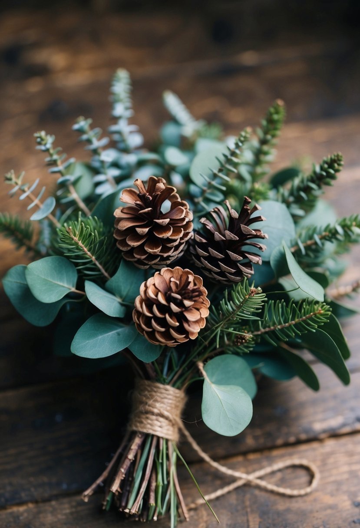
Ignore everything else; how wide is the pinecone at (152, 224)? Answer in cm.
I'd estimate 5.2 cm.
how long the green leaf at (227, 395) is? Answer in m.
Approximately 0.056 m.
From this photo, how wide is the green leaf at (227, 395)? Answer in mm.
I'd put it at 34 mm.
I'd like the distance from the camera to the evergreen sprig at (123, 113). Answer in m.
Approximately 0.489 m.
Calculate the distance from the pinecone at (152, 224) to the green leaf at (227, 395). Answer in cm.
It comes to 13.0 cm.
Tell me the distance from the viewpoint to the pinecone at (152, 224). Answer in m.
0.400 m from the camera.
